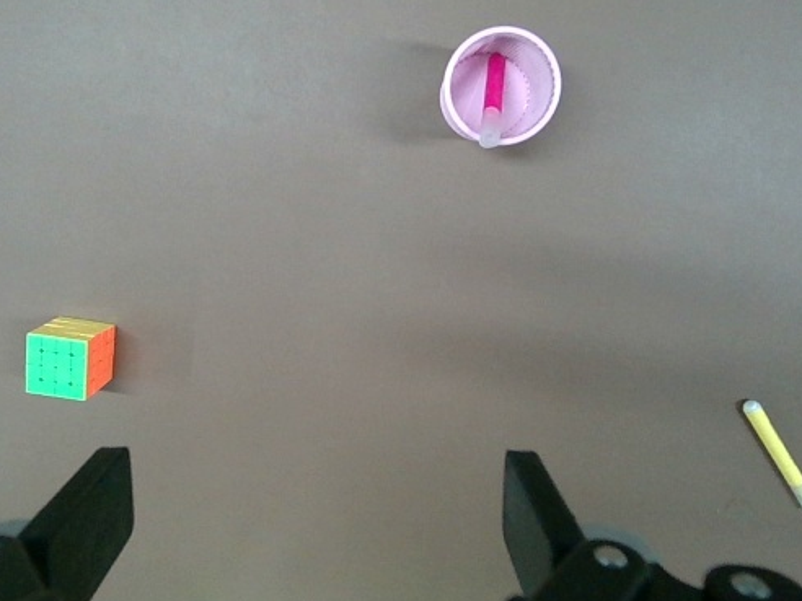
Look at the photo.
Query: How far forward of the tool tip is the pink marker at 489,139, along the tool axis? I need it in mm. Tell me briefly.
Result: 330 millimeters or so.
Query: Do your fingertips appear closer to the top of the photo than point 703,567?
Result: Yes.
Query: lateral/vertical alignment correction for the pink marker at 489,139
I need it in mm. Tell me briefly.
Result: Roughly 110 millimeters to the right and 119 millimeters up.
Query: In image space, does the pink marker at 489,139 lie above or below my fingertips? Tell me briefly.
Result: The pink marker at 489,139 appears above the fingertips in the image.
